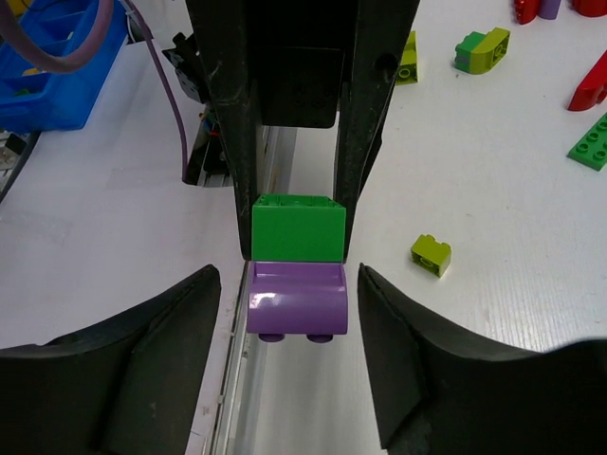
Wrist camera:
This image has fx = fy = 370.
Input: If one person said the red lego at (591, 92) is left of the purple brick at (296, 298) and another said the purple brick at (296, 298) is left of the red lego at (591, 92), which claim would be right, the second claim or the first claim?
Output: The second claim
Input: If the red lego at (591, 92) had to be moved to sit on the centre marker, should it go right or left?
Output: Left
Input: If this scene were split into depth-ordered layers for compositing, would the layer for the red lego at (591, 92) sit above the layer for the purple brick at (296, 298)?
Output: No
